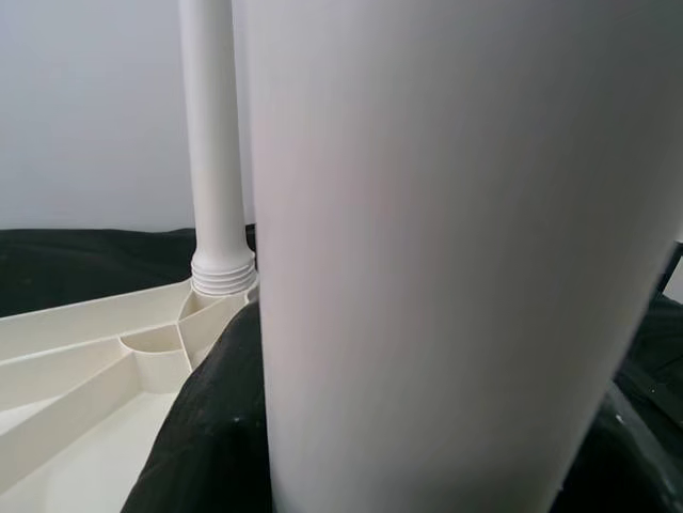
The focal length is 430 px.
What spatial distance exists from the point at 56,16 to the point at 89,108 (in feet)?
0.265

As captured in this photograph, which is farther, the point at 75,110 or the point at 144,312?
the point at 75,110

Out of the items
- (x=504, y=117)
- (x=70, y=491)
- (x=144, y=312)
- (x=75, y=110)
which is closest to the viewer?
(x=504, y=117)

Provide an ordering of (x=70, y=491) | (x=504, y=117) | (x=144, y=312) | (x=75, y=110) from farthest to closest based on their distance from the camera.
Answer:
(x=75, y=110) > (x=144, y=312) > (x=70, y=491) > (x=504, y=117)

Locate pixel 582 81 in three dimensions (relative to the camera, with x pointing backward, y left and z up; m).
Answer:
(-0.040, -0.022, 0.016)

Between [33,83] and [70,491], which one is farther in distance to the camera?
[33,83]

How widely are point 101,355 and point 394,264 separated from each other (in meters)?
0.304

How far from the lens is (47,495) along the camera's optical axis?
222 millimetres

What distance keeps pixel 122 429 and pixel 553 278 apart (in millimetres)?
277

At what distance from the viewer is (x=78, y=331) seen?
29.7cm

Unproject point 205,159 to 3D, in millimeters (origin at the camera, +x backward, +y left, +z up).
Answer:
(-290, 92, 62)

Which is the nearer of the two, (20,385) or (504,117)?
(504,117)

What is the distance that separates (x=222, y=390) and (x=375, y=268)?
3.0 cm

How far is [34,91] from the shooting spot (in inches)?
16.47

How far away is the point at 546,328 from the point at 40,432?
296 millimetres

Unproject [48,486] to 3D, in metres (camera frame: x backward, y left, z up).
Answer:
(-0.226, 0.154, -0.123)

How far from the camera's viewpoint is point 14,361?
274 millimetres

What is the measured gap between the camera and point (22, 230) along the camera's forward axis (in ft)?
1.516

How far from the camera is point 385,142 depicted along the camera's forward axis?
0.043 meters

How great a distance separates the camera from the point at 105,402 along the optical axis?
26.6 cm

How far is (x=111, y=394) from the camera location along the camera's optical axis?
26.9cm

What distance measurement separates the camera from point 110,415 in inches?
10.41
